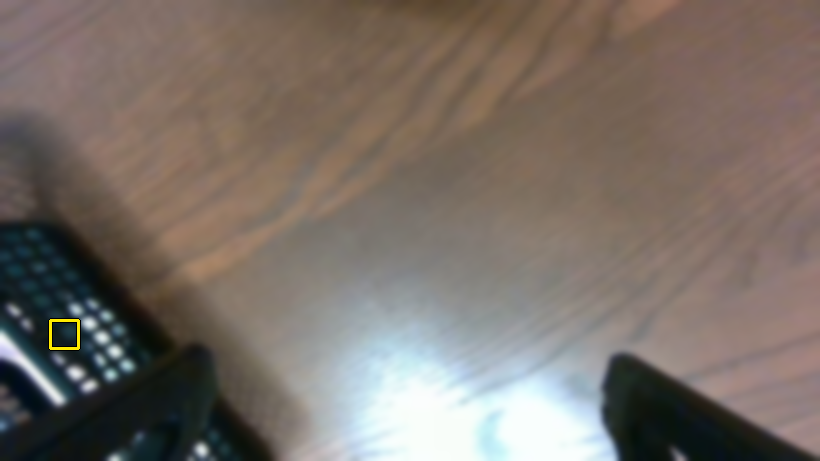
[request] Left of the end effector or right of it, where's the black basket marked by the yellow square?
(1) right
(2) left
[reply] (2)
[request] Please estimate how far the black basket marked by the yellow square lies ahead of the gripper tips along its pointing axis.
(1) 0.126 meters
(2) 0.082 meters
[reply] (1)
